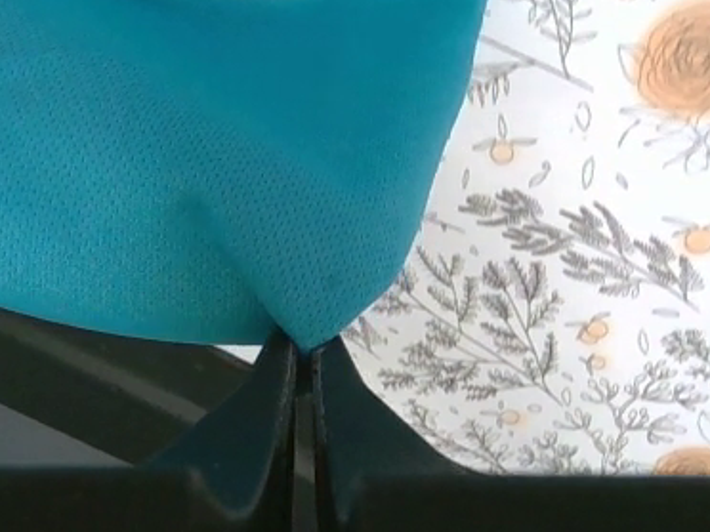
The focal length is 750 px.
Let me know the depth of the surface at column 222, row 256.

0.133 meters

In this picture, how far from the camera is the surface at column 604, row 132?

0.291 meters

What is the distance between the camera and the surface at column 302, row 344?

0.129 meters

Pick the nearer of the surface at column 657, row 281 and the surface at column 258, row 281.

the surface at column 258, row 281

